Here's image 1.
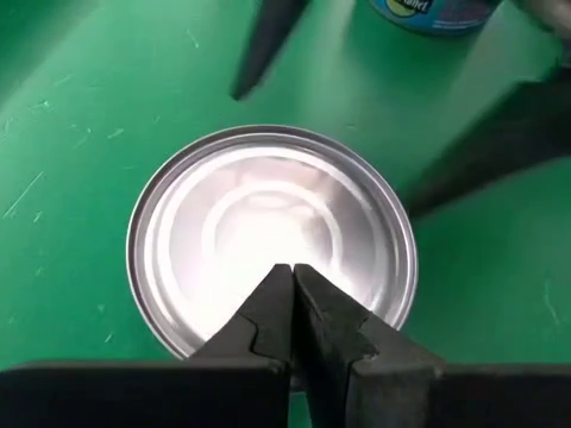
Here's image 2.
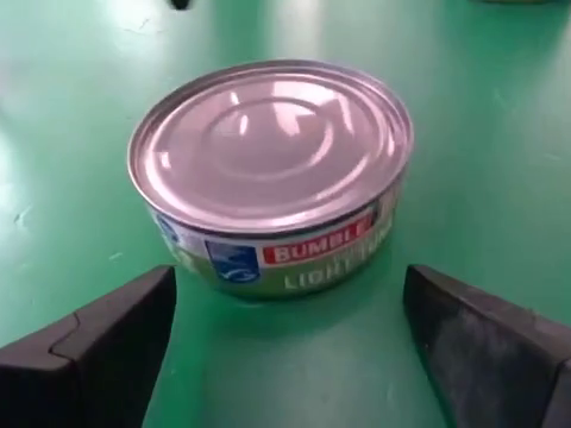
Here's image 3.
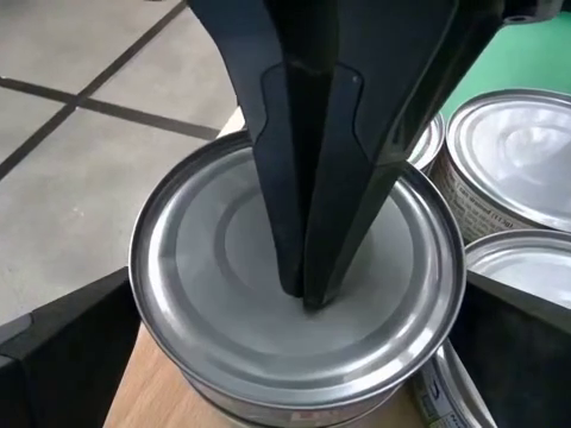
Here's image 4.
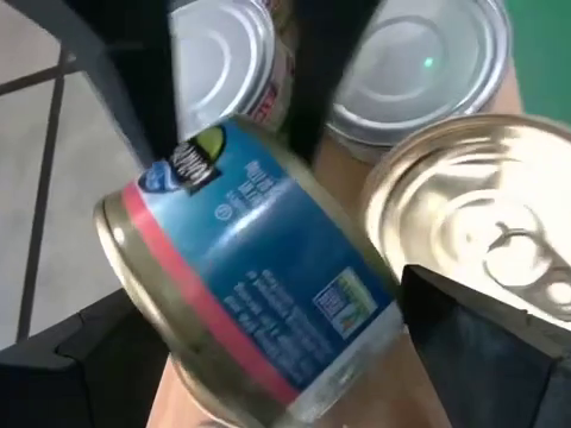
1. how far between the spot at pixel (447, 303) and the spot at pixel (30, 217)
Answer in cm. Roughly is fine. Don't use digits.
one hundred eighty-five centimetres
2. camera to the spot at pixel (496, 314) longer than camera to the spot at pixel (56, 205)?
nope
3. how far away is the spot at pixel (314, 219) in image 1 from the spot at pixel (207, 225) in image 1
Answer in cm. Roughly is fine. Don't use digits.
three centimetres
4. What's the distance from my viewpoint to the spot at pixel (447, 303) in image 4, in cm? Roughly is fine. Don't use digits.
nine centimetres
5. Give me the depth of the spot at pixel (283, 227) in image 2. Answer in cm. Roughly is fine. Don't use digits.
nine centimetres
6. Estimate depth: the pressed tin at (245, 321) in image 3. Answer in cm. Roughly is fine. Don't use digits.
nine centimetres
